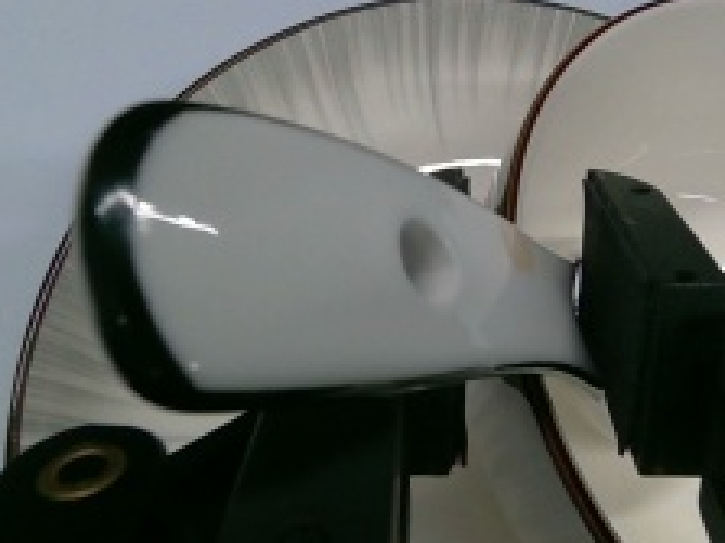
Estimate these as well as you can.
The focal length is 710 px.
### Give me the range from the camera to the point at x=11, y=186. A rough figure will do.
17 cm

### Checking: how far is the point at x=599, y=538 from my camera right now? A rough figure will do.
7 cm

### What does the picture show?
A glossy pale spoon-like object with a dark rim is seen close up among black gripper parts, with round dark-rimmed dishes behind it.

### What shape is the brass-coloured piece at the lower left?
It is a ring.

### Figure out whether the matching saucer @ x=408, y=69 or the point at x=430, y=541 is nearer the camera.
The point at x=430, y=541

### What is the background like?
Beyond the objects is a plain, pale bluish-grey surface.

